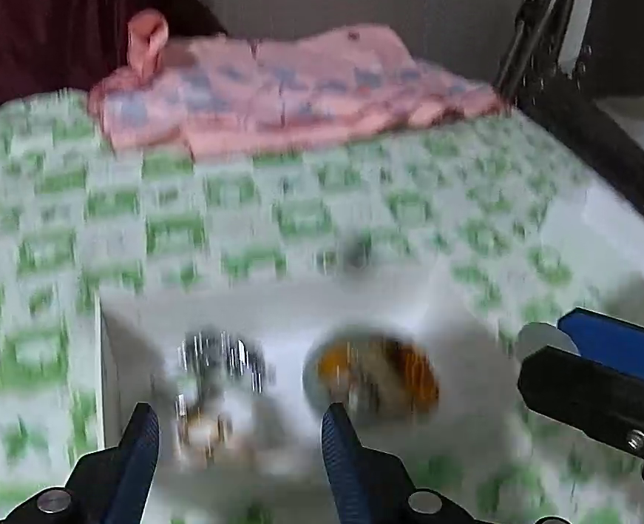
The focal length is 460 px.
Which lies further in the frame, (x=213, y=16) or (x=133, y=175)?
(x=213, y=16)

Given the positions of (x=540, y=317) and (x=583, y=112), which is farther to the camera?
(x=583, y=112)

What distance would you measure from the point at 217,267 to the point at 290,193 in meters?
0.10

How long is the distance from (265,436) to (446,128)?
17.14 inches

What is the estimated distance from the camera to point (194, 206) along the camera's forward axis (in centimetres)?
33.0

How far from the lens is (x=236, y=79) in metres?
0.49

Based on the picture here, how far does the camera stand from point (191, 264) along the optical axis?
284mm

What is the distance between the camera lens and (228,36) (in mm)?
700

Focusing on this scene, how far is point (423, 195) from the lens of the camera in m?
0.39

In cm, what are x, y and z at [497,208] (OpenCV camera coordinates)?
(16.2, -5.1, 39.6)

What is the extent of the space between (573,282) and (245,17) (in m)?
0.65

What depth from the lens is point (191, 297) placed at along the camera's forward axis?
20.9cm

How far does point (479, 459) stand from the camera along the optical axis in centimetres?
20.7

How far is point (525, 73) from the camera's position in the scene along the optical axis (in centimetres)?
73.9

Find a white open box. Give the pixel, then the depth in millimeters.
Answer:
(122,360), 208 millimeters

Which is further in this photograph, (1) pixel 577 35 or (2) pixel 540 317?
(1) pixel 577 35

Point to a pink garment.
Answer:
(285,94)

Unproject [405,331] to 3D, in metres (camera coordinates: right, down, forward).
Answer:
(0.050, 0.040, 0.266)

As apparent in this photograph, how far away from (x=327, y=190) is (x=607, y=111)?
22.60 inches
